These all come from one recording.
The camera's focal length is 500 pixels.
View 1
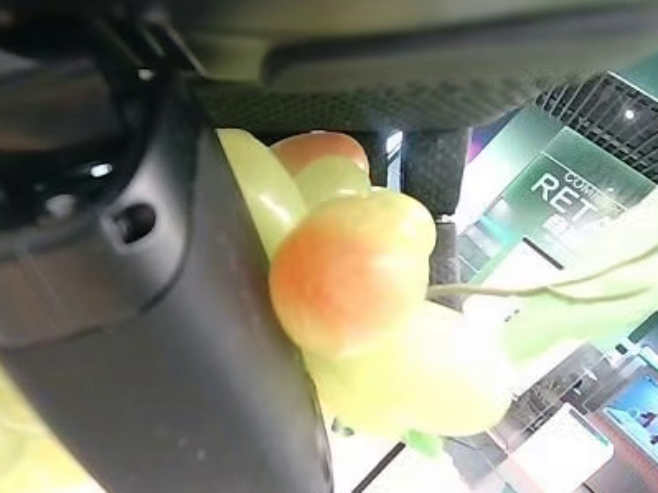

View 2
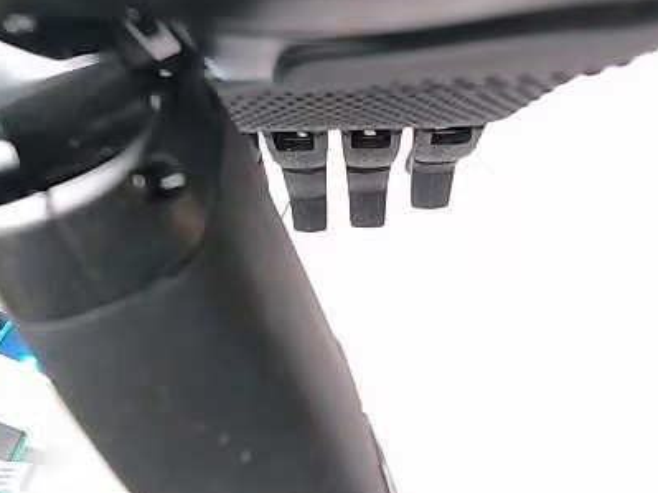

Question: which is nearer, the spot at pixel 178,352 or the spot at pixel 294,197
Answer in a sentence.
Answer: Comparing the spot at pixel 178,352 and the spot at pixel 294,197, the smaller distance from the camera belongs to the spot at pixel 178,352.

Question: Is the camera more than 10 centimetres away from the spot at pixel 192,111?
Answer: No

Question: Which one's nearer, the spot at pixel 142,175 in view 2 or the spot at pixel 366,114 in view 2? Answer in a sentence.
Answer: The nearer to the camera, of the spot at pixel 142,175 in view 2 and the spot at pixel 366,114 in view 2, is the spot at pixel 142,175 in view 2.

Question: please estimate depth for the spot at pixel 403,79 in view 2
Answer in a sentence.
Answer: The camera sees the spot at pixel 403,79 in view 2 at a depth of 6.8 centimetres.

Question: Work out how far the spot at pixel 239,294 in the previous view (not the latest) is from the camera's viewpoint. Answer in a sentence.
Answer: The range from the camera to the spot at pixel 239,294 in the previous view (not the latest) is 6.4 centimetres.

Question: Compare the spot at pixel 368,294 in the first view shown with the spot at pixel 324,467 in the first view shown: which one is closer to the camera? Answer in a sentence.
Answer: In the comparison between the spot at pixel 368,294 in the first view shown and the spot at pixel 324,467 in the first view shown, the closer to the camera is the spot at pixel 368,294 in the first view shown.

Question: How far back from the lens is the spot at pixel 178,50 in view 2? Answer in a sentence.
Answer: The distance from the camera to the spot at pixel 178,50 in view 2 comes out to 6.2 centimetres.

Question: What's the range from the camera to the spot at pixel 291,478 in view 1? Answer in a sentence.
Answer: The range from the camera to the spot at pixel 291,478 in view 1 is 7.9 centimetres.

